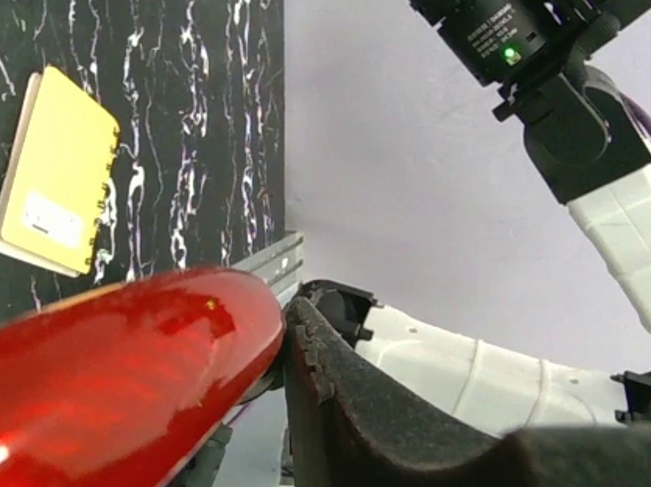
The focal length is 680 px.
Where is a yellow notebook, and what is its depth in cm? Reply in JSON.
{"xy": [66, 139], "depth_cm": 39.9}
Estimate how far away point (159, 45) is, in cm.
51.4
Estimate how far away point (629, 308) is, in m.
0.710
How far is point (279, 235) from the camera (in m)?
0.806
